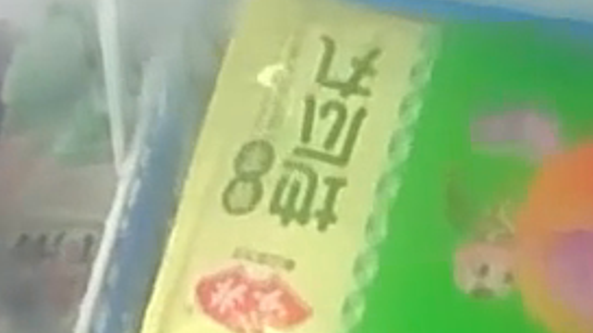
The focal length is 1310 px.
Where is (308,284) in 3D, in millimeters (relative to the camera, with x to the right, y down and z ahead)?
(4, 42, 466)

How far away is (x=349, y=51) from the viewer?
0.50 metres

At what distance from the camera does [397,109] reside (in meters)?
0.49

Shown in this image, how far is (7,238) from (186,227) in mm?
239

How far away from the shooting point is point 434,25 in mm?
511

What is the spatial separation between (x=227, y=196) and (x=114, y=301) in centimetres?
10.6

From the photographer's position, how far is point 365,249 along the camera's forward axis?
18.50 inches

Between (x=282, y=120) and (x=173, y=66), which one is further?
(x=173, y=66)

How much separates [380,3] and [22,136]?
23.3 cm

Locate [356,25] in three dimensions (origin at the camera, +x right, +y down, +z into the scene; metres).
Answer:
(0.023, -0.054, 0.504)

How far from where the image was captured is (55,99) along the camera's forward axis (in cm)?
64.8

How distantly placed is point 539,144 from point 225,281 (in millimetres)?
125

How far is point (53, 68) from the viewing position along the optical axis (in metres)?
0.63

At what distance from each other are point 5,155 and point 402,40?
0.856 feet

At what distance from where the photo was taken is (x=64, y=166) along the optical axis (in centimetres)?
67.4

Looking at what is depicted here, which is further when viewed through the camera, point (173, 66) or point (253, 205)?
point (173, 66)

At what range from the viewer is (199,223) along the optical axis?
0.49 metres

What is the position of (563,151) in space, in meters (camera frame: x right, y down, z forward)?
(0.099, -0.006, 0.482)

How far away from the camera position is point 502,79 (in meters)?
0.50

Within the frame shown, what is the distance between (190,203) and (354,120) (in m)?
0.07
